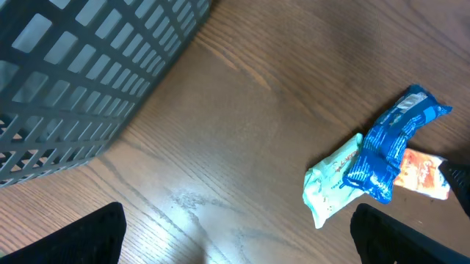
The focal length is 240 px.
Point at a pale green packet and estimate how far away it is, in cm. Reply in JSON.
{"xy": [327, 195], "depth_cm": 32.5}
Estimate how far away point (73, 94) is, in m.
0.207
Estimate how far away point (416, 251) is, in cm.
6.3
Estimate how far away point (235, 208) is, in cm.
36.6
